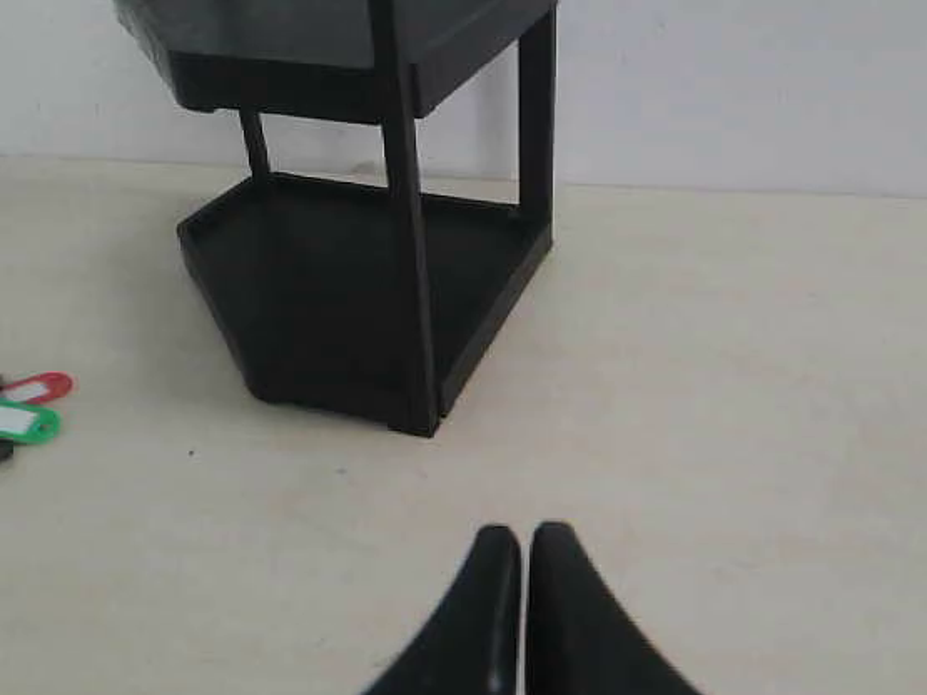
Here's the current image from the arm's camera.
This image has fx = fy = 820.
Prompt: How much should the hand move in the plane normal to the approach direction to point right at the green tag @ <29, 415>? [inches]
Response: 9.7 in left, 3.8 in down.

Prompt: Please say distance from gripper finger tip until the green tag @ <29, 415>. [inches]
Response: 15.2 in.

